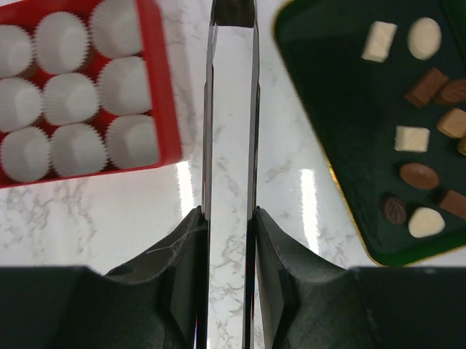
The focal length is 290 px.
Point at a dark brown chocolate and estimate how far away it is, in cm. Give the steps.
Pixel: (394, 209)
Endpoints: (391, 194), (396, 224)
Apparent size = √((396 − 391)² + (224 − 194)²) = 30 px
True size ≈ 3.3 cm
Depth = focal length × true size ÷ apparent size = 290 × 3.3 ÷ 30 = 31.9 cm
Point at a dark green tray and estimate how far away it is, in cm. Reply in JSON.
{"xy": [353, 101], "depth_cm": 31.6}
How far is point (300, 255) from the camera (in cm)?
8.6
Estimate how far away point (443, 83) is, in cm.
28.7
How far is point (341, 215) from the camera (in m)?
0.34
